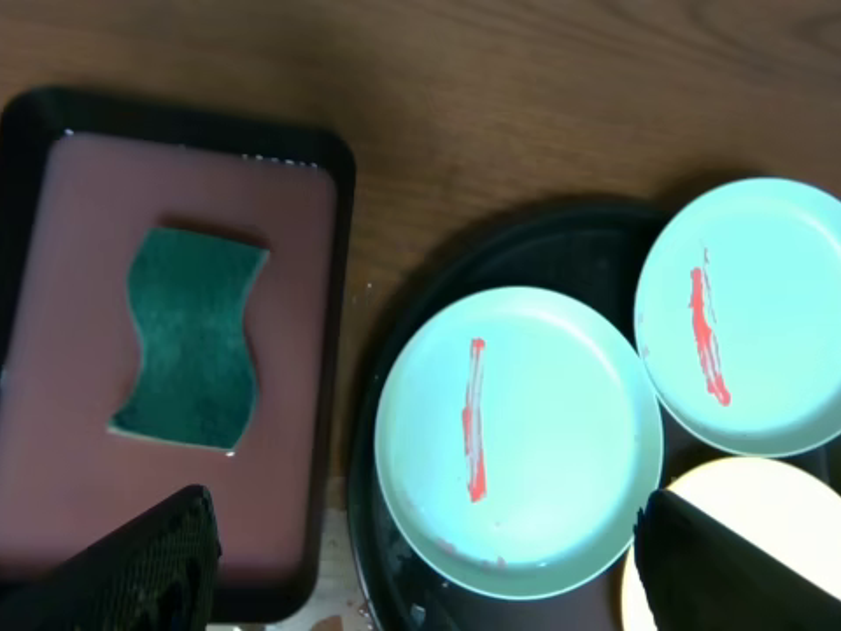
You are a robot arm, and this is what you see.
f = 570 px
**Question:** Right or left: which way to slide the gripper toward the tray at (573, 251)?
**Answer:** right

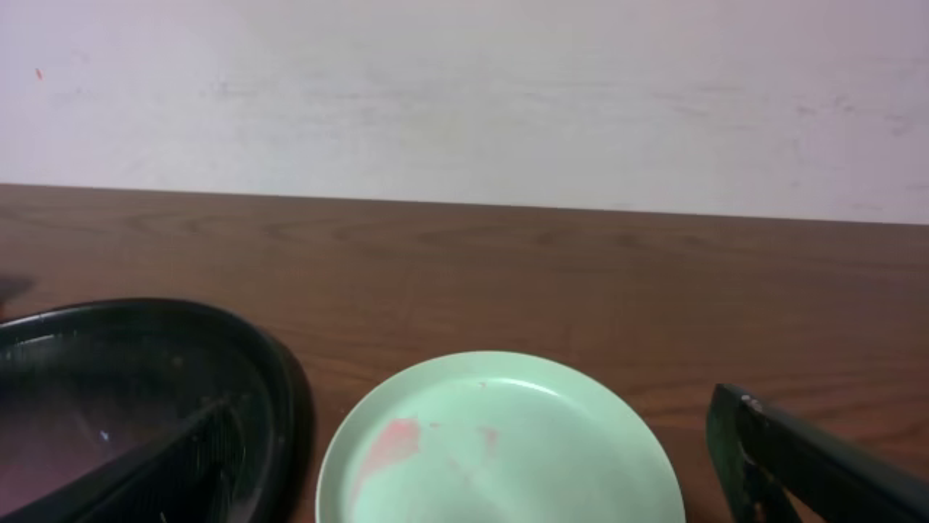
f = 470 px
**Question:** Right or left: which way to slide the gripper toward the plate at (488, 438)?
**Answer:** right

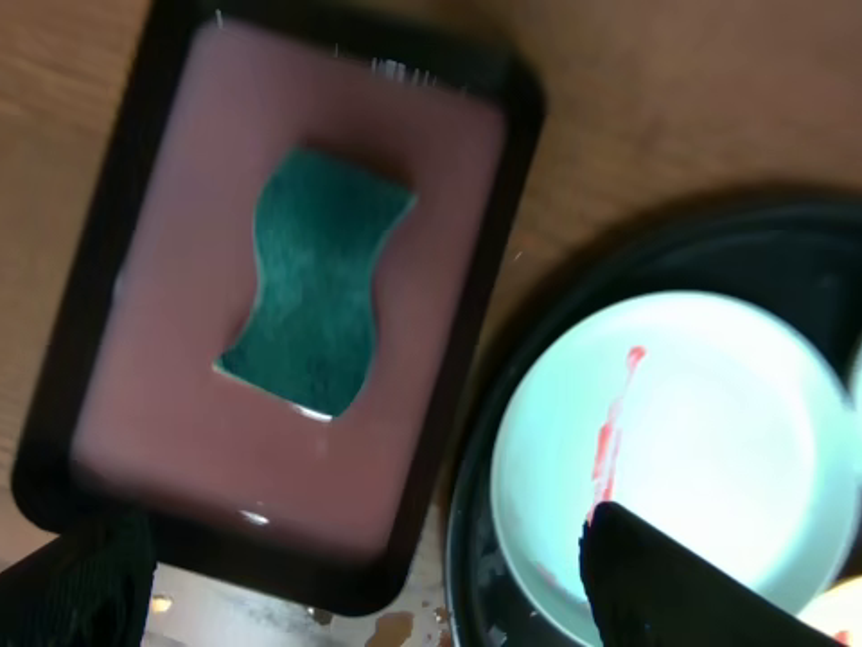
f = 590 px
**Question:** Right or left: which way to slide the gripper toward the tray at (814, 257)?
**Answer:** right

